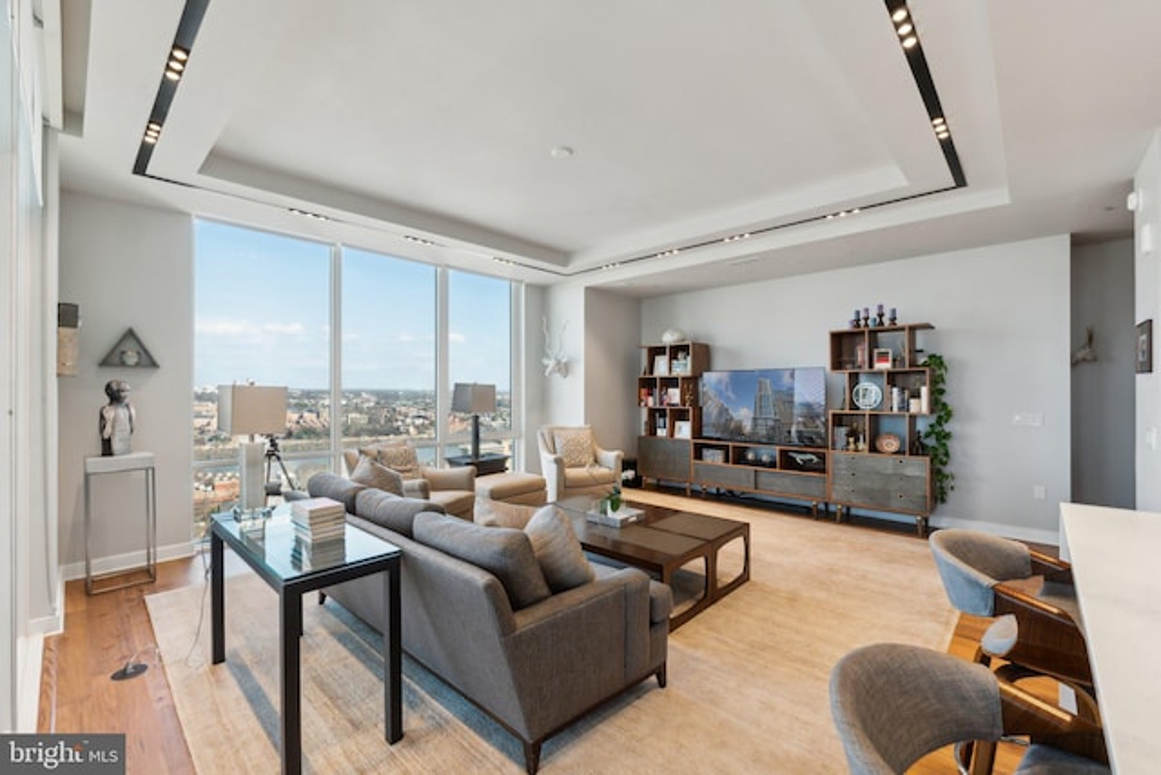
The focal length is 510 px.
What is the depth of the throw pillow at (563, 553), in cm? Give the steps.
Edge pixels: (538, 508), (575, 587)
True span: about 36.0 cm
Apparent span = sqrt((575 - 538)^2 + (587 - 508)^2) = 87 px
Distance = focal length * true span / apparent span = 510 * 36.0 / 87 = 211.0 cm
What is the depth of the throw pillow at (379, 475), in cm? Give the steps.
Edge pixels: (353, 469), (403, 494)
True span: about 35.7 cm
Apparent span = sqrt((403 - 353)^2 + (494 - 469)^2) = 56 px
Distance = focal length * true span / apparent span = 510 * 35.7 / 56 = 325.1 cm
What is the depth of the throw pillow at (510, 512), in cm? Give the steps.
Edge pixels: (473, 506), (532, 517)
True span: about 34.2 cm
Apparent span = sqrt((532 - 473)^2 + (517 - 506)^2) = 60 px
Distance = focal length * true span / apparent span = 510 * 34.2 / 60 = 290.7 cm
